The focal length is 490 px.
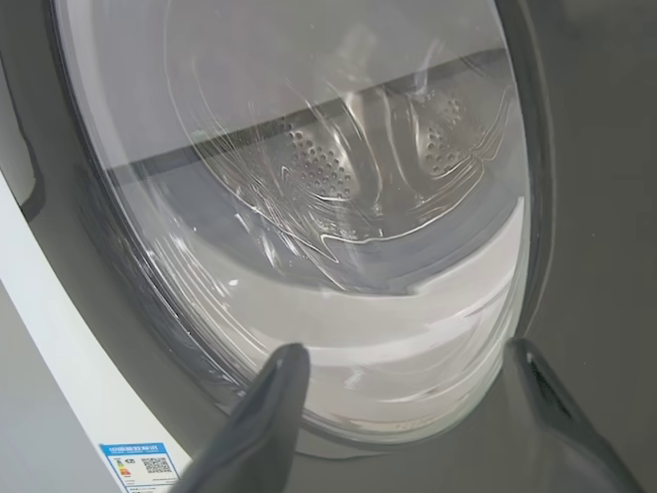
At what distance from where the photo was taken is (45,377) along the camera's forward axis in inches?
34.20

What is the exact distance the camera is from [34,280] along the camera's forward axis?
0.44 meters

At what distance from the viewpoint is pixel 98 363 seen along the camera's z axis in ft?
1.58

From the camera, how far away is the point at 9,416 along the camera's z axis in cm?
79.4
